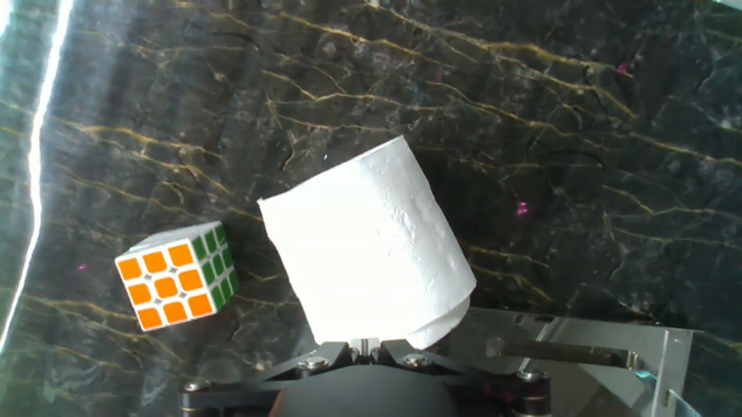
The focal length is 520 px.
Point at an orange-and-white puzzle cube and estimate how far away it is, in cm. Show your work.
Location: (175, 277)
Edges: (126, 289), (232, 262)
Span in the image = √((232 - 126)² + (289 - 262)²) = 109 px
True span ≈ 7.3 cm
Depth = focal length × true span / span in the image = 520 × 7.3 / 109 = 34.8 cm
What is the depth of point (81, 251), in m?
0.405
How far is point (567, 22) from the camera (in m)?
0.352
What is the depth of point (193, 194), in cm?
39.1
